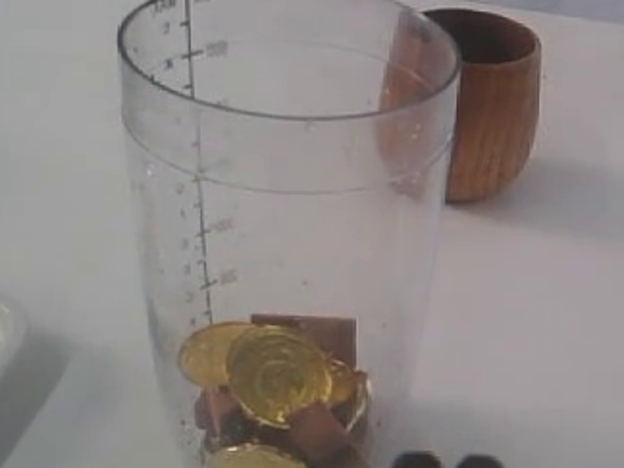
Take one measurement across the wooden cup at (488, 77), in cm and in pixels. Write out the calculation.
Actual span ≈ 8.8 cm
Edge pixels: (481, 12), (501, 192)
Apparent span = sqrt((501 - 481)^2 + (192 - 12)^2) = 181 px
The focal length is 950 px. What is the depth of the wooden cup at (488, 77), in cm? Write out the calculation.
Depth = focal length * actual span / apparent span = 950 * 8.8 / 181 = 46.2 cm
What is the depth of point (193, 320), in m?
0.256
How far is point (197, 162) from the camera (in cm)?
22.0
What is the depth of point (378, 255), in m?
0.249
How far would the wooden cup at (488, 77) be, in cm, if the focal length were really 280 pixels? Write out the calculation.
Depth = focal length * actual span / apparent span = 280 * 8.8 / 181 = 13.6 cm
